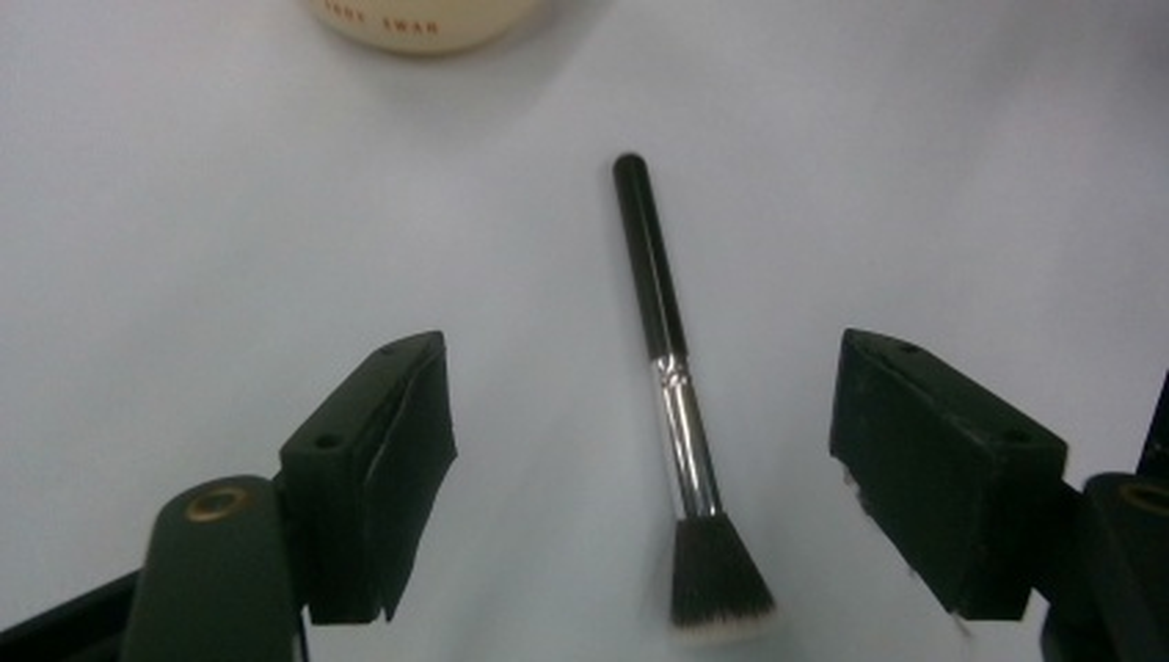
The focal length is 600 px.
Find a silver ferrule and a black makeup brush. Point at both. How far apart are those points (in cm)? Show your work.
Silver ferrule: at (696, 489), depth: about 16.6 cm
Black makeup brush: at (723, 605), depth: about 15.0 cm
Offset in the image plane: about 2.6 cm
Depth offset = 16.6 - 15.0 = 1.6 cm
Straight-line distance = sqrt(offset in the image plane^2 + depth offset^2) = sqrt(2.6^2 + 1.6^2) = 3.1 cm
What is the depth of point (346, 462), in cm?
6.6
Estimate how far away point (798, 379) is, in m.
0.191
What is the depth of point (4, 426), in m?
0.164
